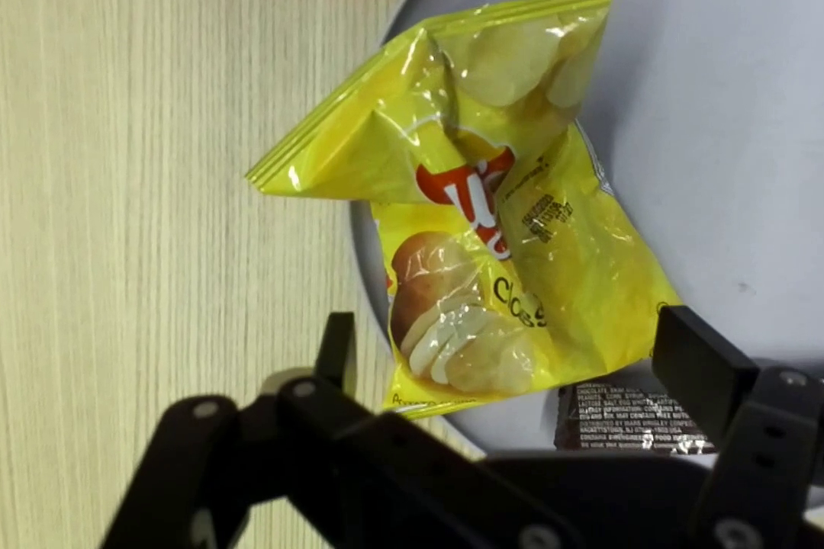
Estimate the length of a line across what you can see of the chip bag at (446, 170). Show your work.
True size ≈ 13.0 cm
Endpoints: (413, 28), (499, 398)
Apparent size = √((499 − 413)² + (398 − 28)²) = 380 px
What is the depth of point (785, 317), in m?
0.223
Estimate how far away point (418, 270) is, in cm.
20.7
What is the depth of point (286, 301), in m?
0.270
